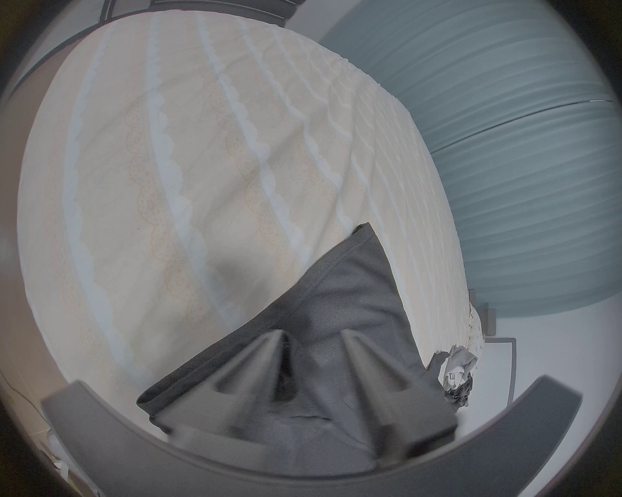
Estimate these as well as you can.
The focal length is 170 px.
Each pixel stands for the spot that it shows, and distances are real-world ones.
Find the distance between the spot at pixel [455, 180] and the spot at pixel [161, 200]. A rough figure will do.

163 cm

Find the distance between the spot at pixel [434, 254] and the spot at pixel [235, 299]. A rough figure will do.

51 cm

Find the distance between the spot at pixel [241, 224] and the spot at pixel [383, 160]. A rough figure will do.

32 cm

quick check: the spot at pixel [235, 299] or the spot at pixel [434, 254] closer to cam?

the spot at pixel [235, 299]

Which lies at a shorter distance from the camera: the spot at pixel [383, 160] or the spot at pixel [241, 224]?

the spot at pixel [241, 224]

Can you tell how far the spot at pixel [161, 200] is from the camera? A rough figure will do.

9 cm

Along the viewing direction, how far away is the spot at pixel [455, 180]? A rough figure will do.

101 cm

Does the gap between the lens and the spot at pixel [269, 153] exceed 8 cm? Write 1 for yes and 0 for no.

1

